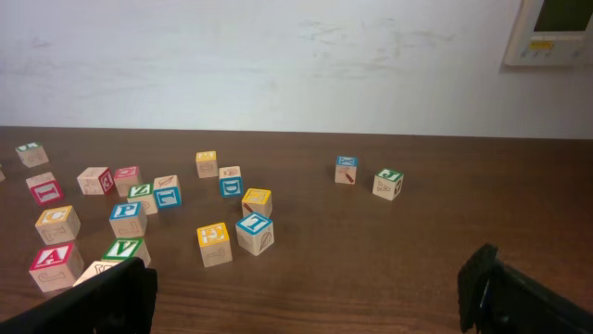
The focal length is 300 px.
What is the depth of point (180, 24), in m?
0.555
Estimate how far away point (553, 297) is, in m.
0.065
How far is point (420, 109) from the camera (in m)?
0.607
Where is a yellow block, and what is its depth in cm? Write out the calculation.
Position in the image: (213, 235)
Edge pixels: (198, 238), (226, 231)
Apparent size = √((226 - 198)² + (238 - 231)²) = 29 px
True size ≈ 3.0 cm
Distance = focal length × true size / apparent size = 300 × 3.0 / 29 = 31.0 cm
